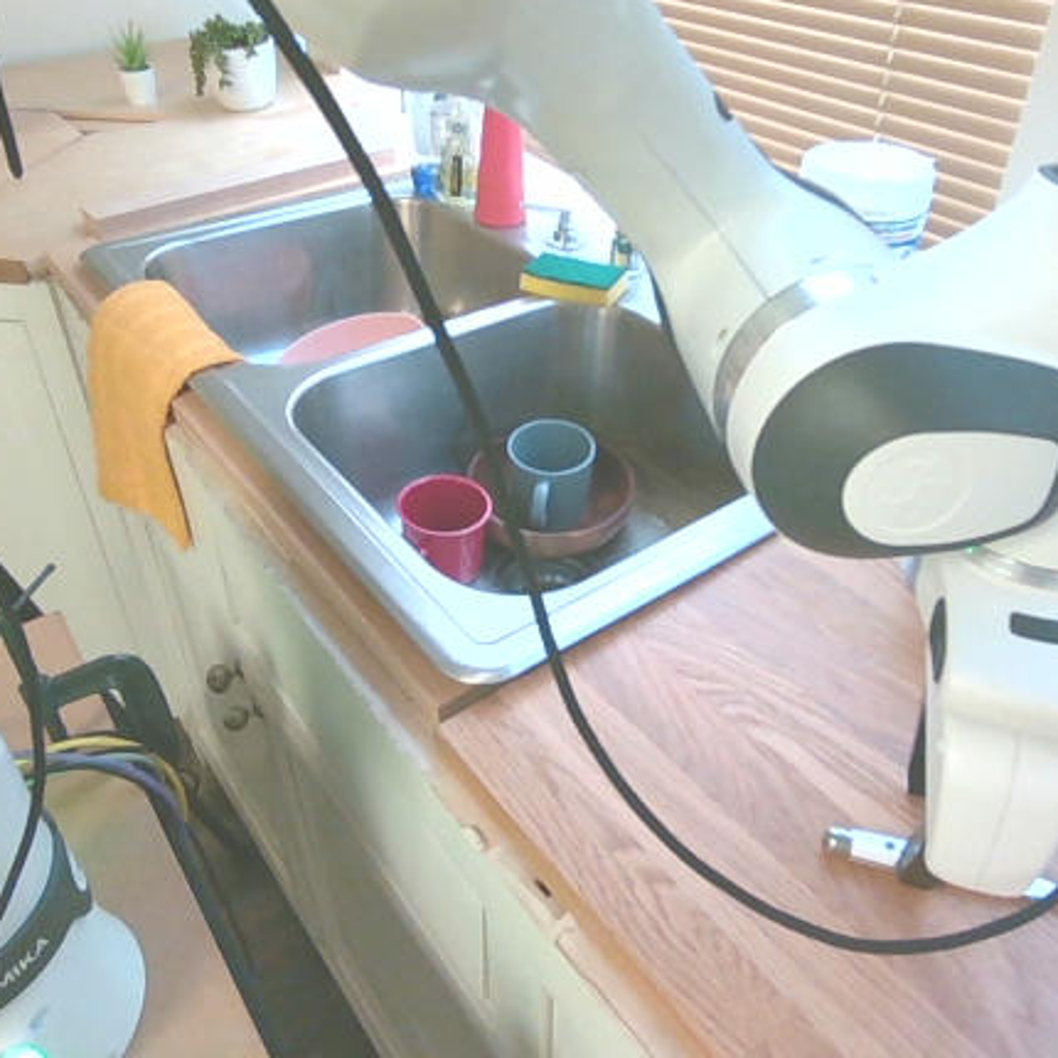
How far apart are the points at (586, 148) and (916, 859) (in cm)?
35.2
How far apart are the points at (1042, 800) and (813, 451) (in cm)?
15.9
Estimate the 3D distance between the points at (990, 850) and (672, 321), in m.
0.235
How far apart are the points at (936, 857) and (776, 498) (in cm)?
16.3
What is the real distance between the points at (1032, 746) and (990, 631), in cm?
4.2
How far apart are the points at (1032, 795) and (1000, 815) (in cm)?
1.4
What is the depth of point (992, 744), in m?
0.348
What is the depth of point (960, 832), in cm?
35.8
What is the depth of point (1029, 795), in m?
0.343
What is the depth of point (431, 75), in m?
0.262
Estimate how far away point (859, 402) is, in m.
0.294
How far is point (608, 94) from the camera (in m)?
0.345
